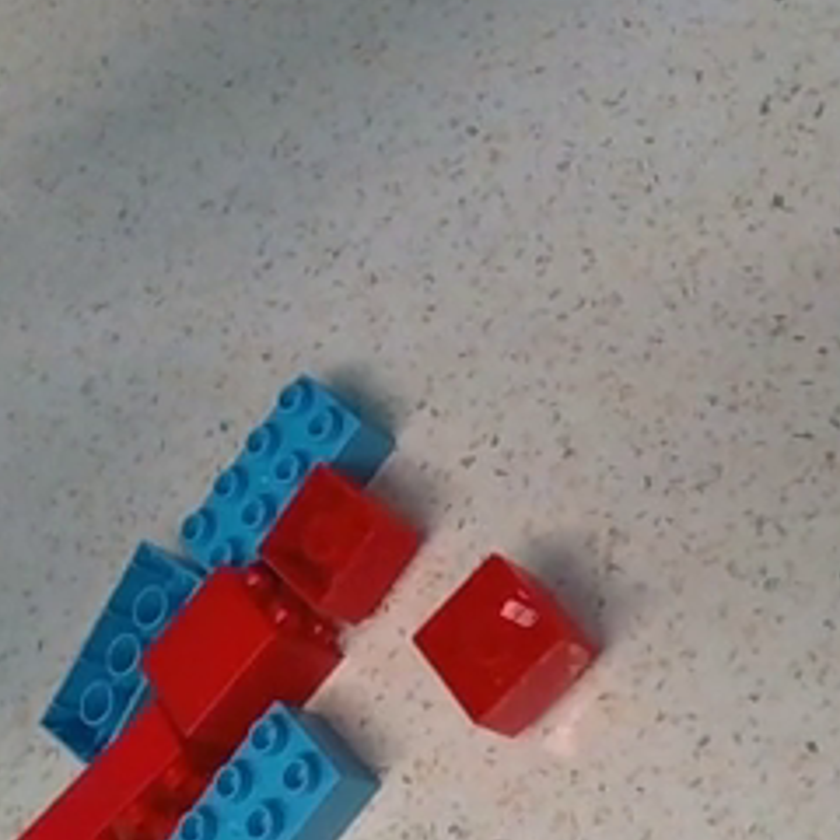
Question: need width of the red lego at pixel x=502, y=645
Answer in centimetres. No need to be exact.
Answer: 4

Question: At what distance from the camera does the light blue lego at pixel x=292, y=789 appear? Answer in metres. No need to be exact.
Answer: 0.35

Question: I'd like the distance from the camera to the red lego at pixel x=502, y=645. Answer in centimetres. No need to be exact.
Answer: 34

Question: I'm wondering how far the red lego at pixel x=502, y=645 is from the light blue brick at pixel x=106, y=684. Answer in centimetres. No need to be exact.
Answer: 14

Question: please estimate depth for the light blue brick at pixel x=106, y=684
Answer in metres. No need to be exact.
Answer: 0.40

